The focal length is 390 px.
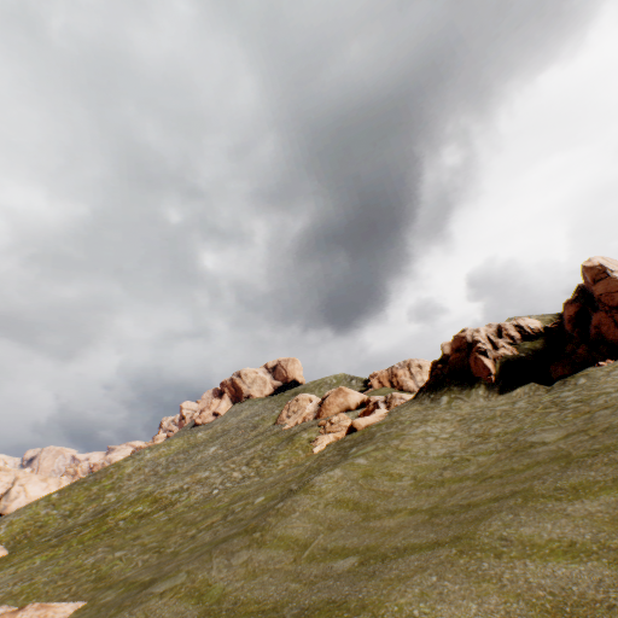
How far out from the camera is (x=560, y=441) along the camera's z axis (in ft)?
47.2

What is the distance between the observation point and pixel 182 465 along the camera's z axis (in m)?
70.0

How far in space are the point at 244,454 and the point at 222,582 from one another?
49619 mm

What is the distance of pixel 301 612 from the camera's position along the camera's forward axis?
23.3 ft

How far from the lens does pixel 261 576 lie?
429 inches

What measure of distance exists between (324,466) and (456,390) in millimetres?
13166

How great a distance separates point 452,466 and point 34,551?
155ft

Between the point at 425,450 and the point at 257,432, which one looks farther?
the point at 257,432

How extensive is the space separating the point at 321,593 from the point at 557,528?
504cm

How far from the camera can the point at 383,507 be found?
14.1 meters

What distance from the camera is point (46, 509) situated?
62421mm

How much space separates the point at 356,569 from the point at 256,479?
3731 cm

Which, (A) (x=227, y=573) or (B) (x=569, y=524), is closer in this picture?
(B) (x=569, y=524)

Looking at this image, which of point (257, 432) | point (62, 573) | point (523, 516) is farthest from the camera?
point (257, 432)

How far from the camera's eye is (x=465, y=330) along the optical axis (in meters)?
34.5

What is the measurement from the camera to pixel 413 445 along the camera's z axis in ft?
70.4

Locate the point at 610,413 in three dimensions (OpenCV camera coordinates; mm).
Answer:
(12156, 4318, 15340)

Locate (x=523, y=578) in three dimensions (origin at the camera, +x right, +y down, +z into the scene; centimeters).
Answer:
(350, 444, 603)

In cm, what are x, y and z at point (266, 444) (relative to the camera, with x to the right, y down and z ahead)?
(-677, 2191, 5992)

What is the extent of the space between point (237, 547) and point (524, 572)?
423 inches

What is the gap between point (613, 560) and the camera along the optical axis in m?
5.91

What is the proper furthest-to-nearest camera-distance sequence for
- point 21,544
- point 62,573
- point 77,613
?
1. point 21,544
2. point 62,573
3. point 77,613
